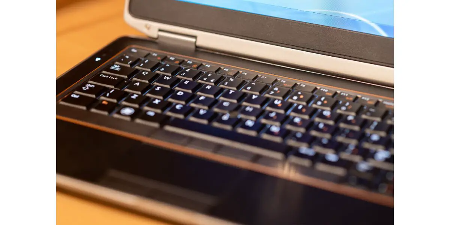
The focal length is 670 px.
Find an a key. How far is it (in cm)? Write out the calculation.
Location: (106, 80)
Endpoints: (89, 79), (121, 81)
Span in pixels = √((121 - 89)² + (81 - 79)²) = 32 px
Real span ≈ 2.6 cm
Depth = focal length × real span / span in pixels = 670 × 2.6 / 32 = 54.4 cm
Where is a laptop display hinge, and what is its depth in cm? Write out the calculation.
Location: (176, 39)
Endpoints: (158, 35), (195, 42)
Span in pixels = √((195 - 158)² + (42 - 35)²) = 38 px
Real span ≈ 3.5 cm
Depth = focal length × real span / span in pixels = 670 × 3.5 / 38 = 61.7 cm
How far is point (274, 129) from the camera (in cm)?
47.3
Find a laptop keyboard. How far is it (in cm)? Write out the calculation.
Location: (250, 113)
Endpoints: (81, 84), (392, 147)
Span in pixels = √((392 - 81)² + (147 - 84)²) = 317 px
Real span ≈ 23.4 cm
Depth = focal length × real span / span in pixels = 670 × 23.4 / 317 = 49.5 cm
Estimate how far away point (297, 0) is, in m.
0.56
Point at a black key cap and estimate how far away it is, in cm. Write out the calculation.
Location: (228, 138)
Endpoints: (167, 124), (285, 151)
Span in pixels = √((285 - 167)² + (151 - 124)²) = 121 px
Real span ≈ 8.6 cm
Depth = focal length × real span / span in pixels = 670 × 8.6 / 121 = 47.6 cm
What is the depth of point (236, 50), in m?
0.59
